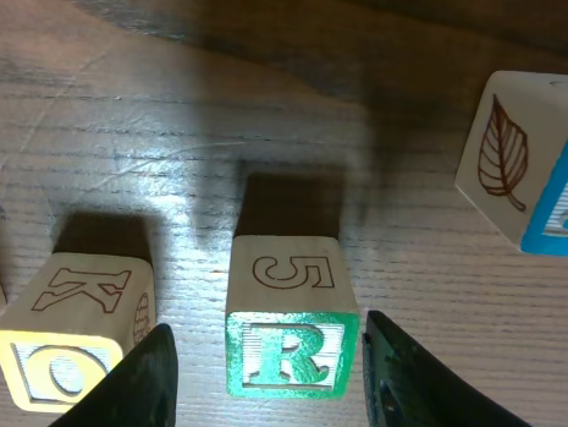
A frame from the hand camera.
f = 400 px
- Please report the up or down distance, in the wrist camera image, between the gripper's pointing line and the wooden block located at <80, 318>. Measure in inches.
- Up: 0.3 inches
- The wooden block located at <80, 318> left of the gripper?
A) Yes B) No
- A) Yes
